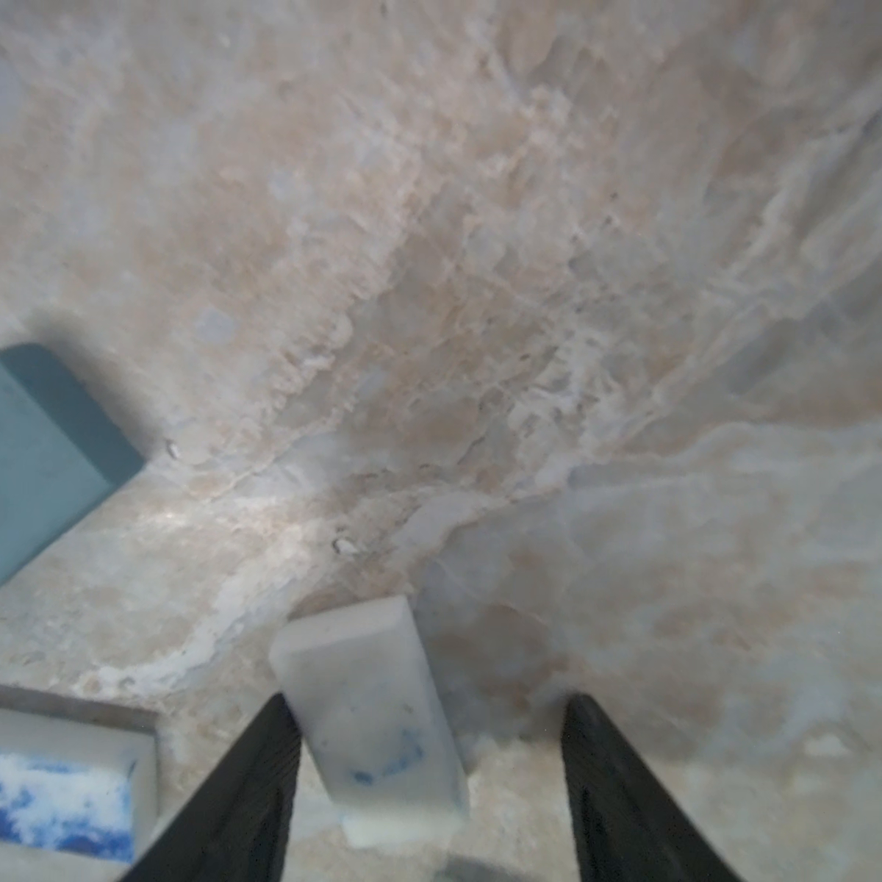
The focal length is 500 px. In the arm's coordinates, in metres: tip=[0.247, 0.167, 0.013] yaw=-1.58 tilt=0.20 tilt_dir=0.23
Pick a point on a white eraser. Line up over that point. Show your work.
White eraser: at (371, 726)
Spot straight below the gripper: (438, 723)
Gap right in the image: about -0.011 m
Gap up in the image: about 0.006 m
Image right, in the arm's axes = (cos(yaw), sin(yaw)) = (cos(-1.58), sin(-1.58)) = (-0.009, -1.000)
Image up, in the arm's axes = (-sin(yaw), cos(yaw)) = (1.000, -0.009)
Move = gap right * image right + gap up * image up = -0.011 * (-0.009, -1.000) + 0.006 * (1.000, -0.009) = (0.006, 0.011) m
Target = tip + move = (0.247, 0.167) + (0.006, 0.011) = (0.253, 0.178) m
Distance to move = sqrt(0.006^2 + 0.011^2) = 0.013 m
Lined up before the move (within 0.02 m)? 0.013 < 0.02, so yes
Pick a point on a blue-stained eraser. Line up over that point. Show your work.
Blue-stained eraser: at (23, 794)
Spot straight below the gripper: (438, 723)
Gap right in the image: about -0.081 m
Gap up in the image: about -0.015 m
Image right, in the arm's axes = (cos(yaw), sin(yaw)) = (cos(-1.58), sin(-1.58)) = (-0.009, -1.000)
Image up, in the arm's axes = (-sin(yaw), cos(yaw)) = (1.000, -0.009)
Move = gap right * image right + gap up * image up = -0.081 * (-0.009, -1.000) + (-0.015) * (1.000, -0.009) = (-0.014, 0.081) m
Target = tip + move = (0.247, 0.167) + (-0.014, 0.081) = (0.233, 0.248) m
Distance to move = sqrt((-0.014)^2 + 0.081^2) = 0.082 m
Lined up before the move (within 0.02 m)? 0.082 >= 0.02, so no
